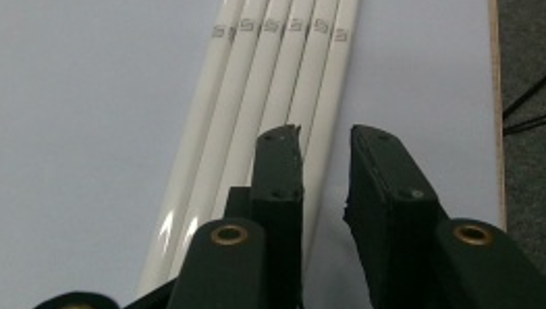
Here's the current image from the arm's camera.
Q1. Is the surface at <183, 71> farther from the camera than the surface at <524, 73>? Yes or no?
A1. No

Q2. I need the actual distance from the surface at <524, 73> to the outermost stick near <331, 83>, not the on-screen one.
A2. 37.1 inches

Q3. I need to know: is the surface at <129, 123> over 3 inches from the camera? Yes or no?
A3. Yes

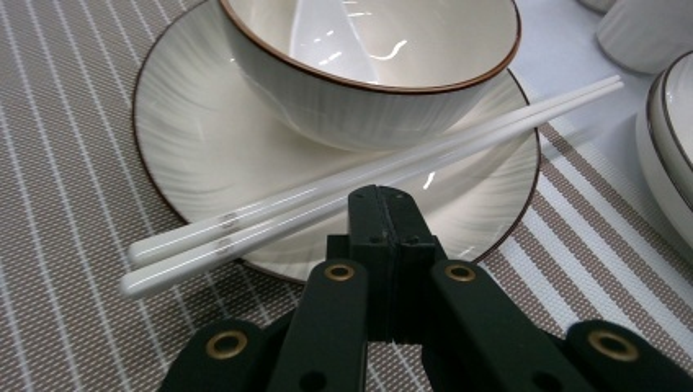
Q4. Is the bowl near <368, 90> farther from the camera than the striped placemat near <56, 270>? Yes or no?
A4. No

Q5. I need the actual distance from the small white plate near <188, 147> to the surface at <494, 129>, not the on-screen one.
A5. 5.3 inches

Q6. I need to know: is the surface at <610, 260> over 20 inches from the camera? Yes or no?
A6. No

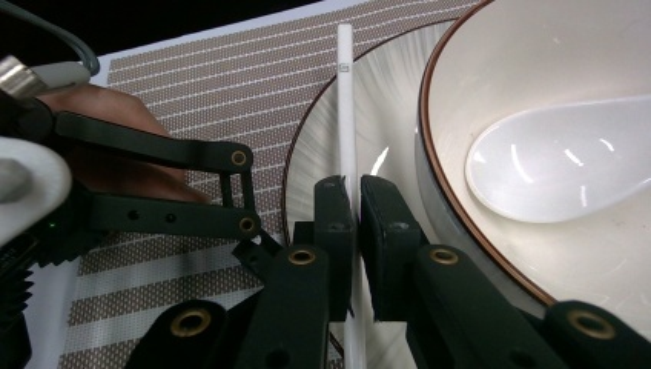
Q7. I need the actual distance from the bowl near <493, 69> to the white chopstick near <346, 93>, not the on-screen one.
A7. 2.1 inches

Q8. I need to know: is the bowl near <493, 69> over 2.9 inches from the camera? Yes or no?
A8. Yes

